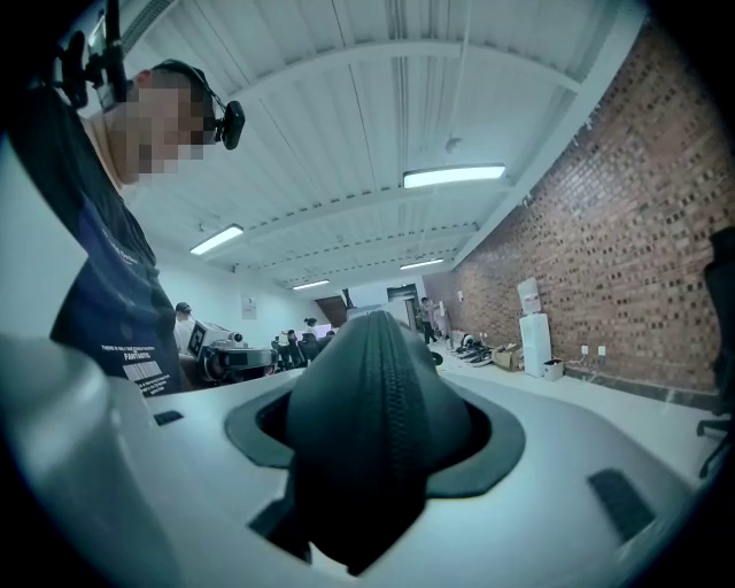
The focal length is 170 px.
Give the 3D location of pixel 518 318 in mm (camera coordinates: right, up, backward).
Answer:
(2584, -506, -2434)

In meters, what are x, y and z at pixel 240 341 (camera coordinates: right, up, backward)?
(-0.246, -0.099, -0.277)

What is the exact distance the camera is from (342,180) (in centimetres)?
195.4

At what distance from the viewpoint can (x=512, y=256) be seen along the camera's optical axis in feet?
7.799

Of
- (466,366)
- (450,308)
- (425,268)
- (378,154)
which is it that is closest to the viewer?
(378,154)

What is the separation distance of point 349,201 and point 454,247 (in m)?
3.698

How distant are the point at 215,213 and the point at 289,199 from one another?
1.177 metres

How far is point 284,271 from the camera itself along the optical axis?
15.282 ft

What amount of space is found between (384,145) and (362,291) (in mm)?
6161

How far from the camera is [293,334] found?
11.501 ft

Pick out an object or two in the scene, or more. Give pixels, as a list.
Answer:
- pouch (373,426)

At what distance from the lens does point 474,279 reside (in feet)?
12.966

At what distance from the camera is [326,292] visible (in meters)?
5.948

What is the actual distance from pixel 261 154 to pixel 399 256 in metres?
4.145

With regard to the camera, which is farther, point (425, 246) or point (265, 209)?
point (425, 246)

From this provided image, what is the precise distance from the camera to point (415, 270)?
216.19 inches

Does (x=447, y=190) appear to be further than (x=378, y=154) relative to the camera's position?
Yes

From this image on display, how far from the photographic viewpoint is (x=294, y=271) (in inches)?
190.54
